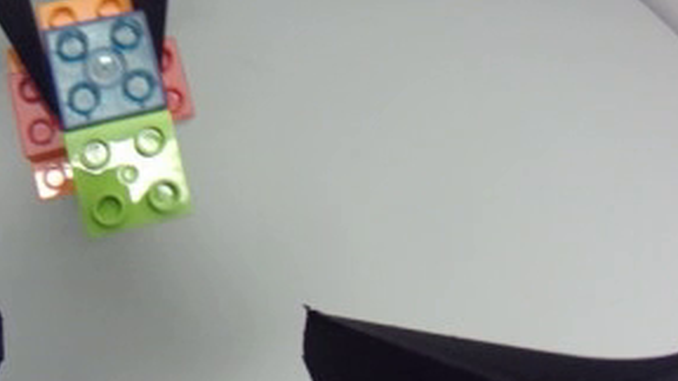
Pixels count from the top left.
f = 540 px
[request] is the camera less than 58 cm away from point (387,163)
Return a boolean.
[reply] True
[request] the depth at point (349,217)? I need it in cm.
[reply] It's 31 cm away.
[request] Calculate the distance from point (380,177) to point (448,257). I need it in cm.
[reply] Close to 7 cm.
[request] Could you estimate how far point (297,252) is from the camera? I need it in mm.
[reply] Roughly 291 mm.
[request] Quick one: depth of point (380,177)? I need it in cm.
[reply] The depth is 34 cm.
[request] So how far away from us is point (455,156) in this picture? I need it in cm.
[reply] About 36 cm.
